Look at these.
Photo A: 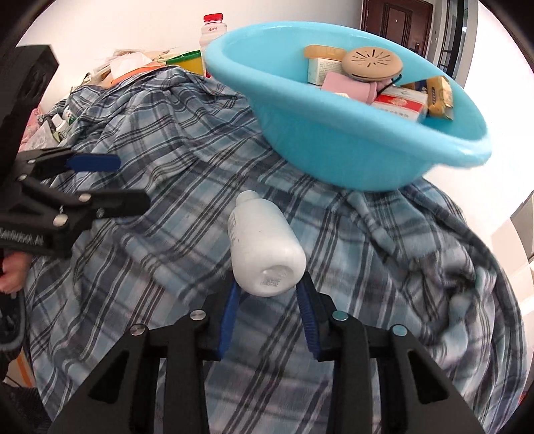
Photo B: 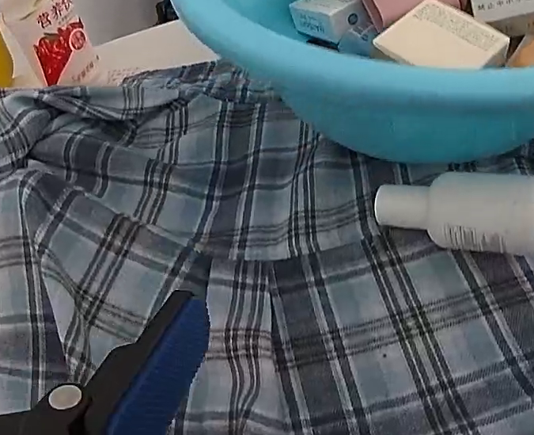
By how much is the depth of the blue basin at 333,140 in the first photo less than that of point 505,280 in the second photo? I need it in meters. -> 0.101 m
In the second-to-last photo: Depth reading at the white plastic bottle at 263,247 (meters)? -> 0.097 m
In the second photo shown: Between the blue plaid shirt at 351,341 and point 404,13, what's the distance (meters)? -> 0.195 m
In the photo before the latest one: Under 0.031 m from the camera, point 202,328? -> no
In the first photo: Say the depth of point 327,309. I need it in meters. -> 0.082 m
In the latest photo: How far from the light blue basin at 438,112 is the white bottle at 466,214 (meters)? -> 0.075 m
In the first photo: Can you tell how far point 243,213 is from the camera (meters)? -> 0.130 m
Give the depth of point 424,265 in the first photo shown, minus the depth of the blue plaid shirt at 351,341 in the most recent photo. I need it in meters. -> -0.113 m
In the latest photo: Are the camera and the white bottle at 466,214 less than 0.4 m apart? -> yes
